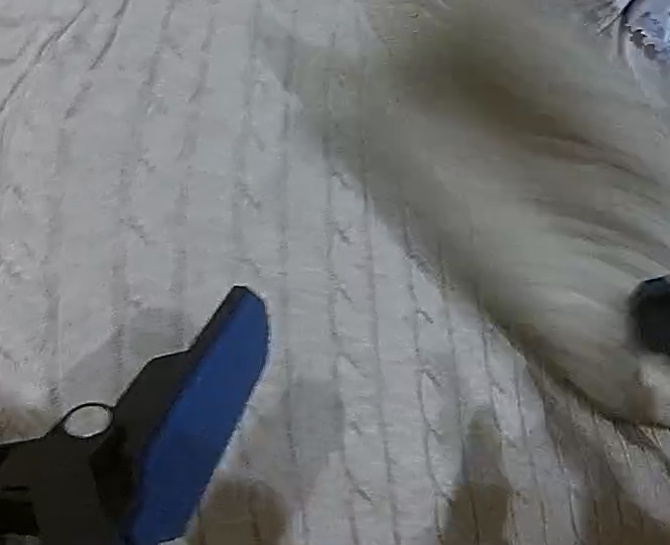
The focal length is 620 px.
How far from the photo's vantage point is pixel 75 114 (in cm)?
14.0

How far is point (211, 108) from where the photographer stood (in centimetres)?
16.6

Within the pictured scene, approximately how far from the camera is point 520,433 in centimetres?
19.6

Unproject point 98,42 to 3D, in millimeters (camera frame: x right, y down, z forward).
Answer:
(-65, -56, 148)

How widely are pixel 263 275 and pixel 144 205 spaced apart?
0.04m

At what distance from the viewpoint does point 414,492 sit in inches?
6.50

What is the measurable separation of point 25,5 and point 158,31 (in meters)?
0.04

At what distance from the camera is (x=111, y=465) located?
82 mm

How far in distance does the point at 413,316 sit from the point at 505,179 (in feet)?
0.19

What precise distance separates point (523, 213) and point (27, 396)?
0.524 ft

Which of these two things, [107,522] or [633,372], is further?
[633,372]

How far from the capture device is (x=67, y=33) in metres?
0.14

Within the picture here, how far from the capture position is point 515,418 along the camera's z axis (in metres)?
0.20

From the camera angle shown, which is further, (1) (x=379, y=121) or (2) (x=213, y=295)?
(1) (x=379, y=121)

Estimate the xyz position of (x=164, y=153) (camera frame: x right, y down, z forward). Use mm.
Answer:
(-44, -28, 153)

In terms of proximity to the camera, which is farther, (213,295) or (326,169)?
(326,169)

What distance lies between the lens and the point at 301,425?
154 millimetres
